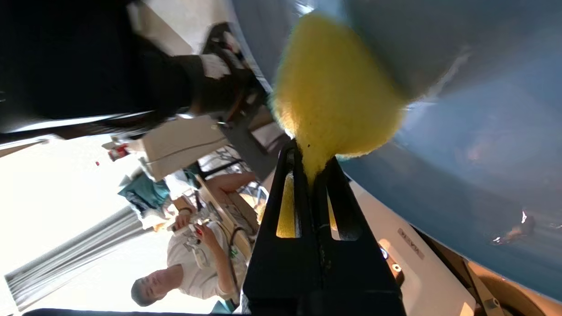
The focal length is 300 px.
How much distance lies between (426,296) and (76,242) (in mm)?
4661

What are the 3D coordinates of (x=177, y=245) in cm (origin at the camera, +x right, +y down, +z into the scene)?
(-69.6, 58.5, 196.1)

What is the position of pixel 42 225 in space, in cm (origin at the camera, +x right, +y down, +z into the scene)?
(-283.3, 80.1, 343.2)

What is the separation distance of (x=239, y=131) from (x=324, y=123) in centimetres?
36.9

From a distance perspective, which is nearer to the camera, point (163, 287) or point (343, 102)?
point (343, 102)

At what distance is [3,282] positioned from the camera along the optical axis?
3.442 meters

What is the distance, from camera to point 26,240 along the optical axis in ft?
11.158

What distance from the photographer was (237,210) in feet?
6.587

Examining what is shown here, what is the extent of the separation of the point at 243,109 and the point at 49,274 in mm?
4512

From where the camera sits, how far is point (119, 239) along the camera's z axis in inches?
158.91

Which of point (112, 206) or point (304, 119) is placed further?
point (112, 206)

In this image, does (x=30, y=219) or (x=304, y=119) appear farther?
(x=30, y=219)

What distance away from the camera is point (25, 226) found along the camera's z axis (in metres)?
3.293

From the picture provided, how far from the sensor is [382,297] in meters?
0.072

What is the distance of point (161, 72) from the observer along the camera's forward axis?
1.136 feet

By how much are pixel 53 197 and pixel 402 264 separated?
4086mm

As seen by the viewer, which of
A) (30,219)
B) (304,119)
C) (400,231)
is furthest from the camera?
(30,219)

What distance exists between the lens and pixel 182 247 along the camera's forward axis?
1960mm

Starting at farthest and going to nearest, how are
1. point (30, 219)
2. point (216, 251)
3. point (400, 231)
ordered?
point (30, 219)
point (216, 251)
point (400, 231)

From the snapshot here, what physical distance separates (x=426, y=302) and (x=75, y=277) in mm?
4523

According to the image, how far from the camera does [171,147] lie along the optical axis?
151.2 centimetres

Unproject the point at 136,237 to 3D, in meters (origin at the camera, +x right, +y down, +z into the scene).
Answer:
(-2.035, 1.118, 4.102)

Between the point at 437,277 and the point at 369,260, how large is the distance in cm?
30.1
